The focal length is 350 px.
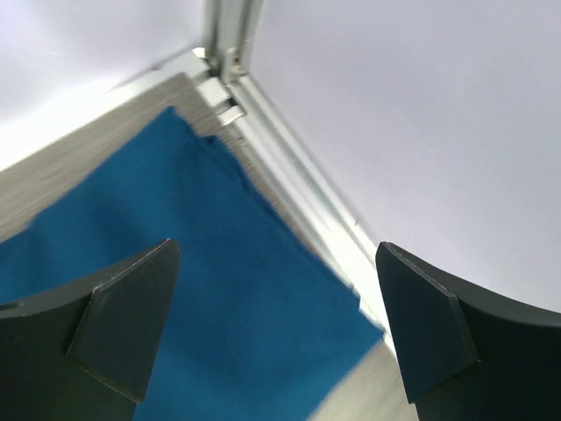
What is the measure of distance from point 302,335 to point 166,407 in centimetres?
9.7

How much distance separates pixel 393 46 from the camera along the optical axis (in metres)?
0.162

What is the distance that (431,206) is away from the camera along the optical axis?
0.206 m

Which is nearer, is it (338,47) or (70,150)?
(338,47)

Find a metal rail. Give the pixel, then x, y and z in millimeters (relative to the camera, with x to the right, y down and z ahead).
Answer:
[289,184], at (7, -20, 267)

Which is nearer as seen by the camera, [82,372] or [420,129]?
[82,372]

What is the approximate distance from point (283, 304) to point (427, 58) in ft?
0.564

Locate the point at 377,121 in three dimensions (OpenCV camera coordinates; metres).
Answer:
(0.057, -0.052, 0.201)

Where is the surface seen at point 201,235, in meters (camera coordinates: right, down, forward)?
(-0.055, 0.017, 0.239)

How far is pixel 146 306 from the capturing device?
0.117m

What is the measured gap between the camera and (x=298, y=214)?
26.4 cm

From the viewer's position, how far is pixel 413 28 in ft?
0.487

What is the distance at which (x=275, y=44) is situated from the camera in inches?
9.39

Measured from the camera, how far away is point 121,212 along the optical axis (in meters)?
0.233

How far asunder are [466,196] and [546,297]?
0.218 feet

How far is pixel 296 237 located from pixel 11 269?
0.184 meters

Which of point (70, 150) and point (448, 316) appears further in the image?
point (70, 150)

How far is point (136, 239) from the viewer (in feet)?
0.766
